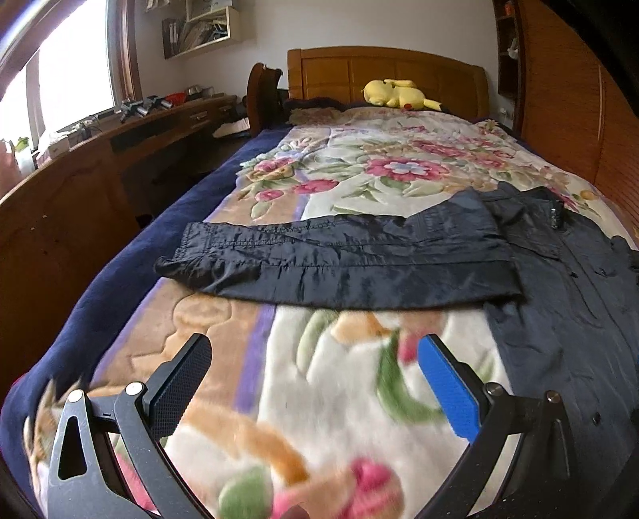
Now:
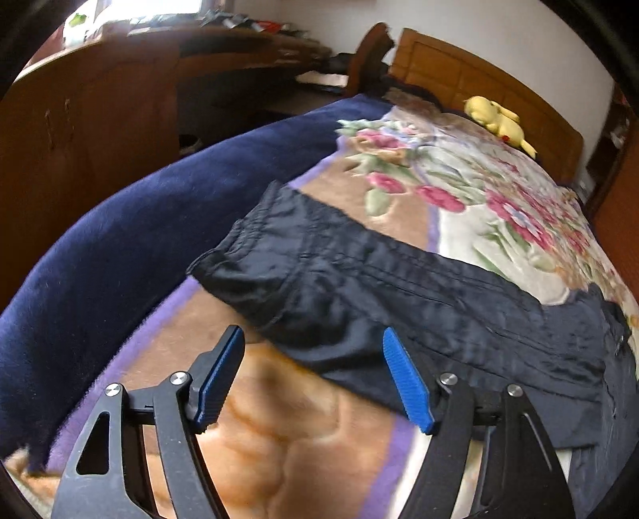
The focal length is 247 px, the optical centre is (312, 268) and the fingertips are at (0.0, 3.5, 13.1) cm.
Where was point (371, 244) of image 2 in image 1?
[239, 231]
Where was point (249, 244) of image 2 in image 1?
[182, 255]
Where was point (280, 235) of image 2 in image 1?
[194, 245]
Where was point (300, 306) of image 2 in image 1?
[200, 265]
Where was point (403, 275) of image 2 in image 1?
[257, 239]
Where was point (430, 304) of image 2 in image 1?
[275, 245]
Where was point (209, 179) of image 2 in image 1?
[160, 235]
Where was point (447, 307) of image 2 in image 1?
[287, 243]
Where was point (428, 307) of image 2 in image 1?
[274, 247]
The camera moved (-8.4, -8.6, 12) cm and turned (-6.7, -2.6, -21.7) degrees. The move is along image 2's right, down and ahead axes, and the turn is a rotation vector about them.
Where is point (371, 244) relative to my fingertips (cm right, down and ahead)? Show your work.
Match in image 1: (239, 231)
Lens distortion: small
Without the rotation = (239, 231) rotated by (6.7, 2.6, 21.7) degrees = (273, 179)
Disparity in x = 273 - 371 = -98 px
Pixels from centre = 273 - 312 = -39 px
Depth = (focal length · move right - pixels from centre · move ahead) / disparity = (247 · (-8.4) - (-39) · 12) / (-98) = (-2074.8 - (-468)) / (-98) = -1606.8 / (-98) = 16.4 cm
Right of the camera = (x - centre x) · depth / focal length = (371 - 312) · 16.4 / 247 = 3.9 cm
Down from the camera = (y - centre y) · depth / focal length = (244 - 268) · 16.4 / 247 = -1.6 cm
From the fingertips = (right, down, depth) - fingertips = (3.9, -1.6, 16.4) - (0.0, 3.5, 13.1) = (3.9, -5.1, 3.3) cm
Between the fingers? no
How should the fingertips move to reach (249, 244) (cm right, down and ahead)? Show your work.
Match in image 1: (182, 255)
Lens distortion: too large to triangulate
Estimated depth ≈ 14.2 cm
Right of the camera ≈ -3.8 cm
Down from the camera ≈ -1.4 cm
From the fingertips = (right, down, depth) - fingertips = (-3.8, -1.4, 14.2) - (0.0, 3.5, 13.1) = (-3.8, -4.9, 1.1) cm
Between the fingers? no
